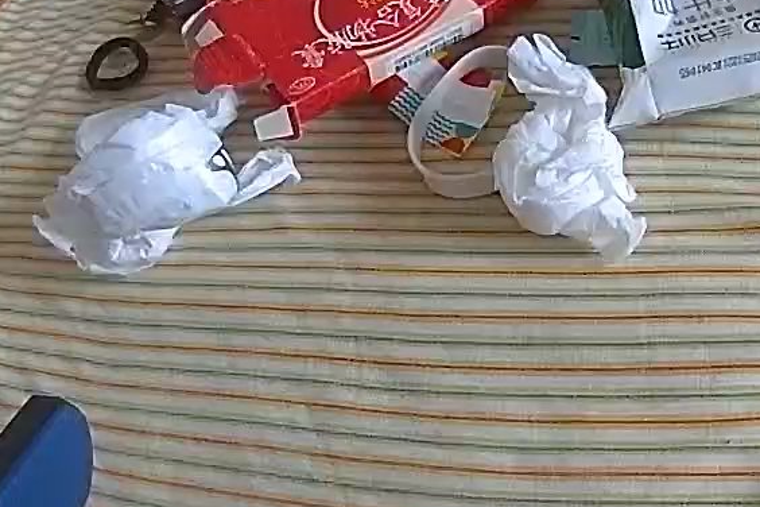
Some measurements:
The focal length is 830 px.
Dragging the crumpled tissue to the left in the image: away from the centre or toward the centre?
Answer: toward the centre
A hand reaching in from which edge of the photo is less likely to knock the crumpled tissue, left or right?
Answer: left
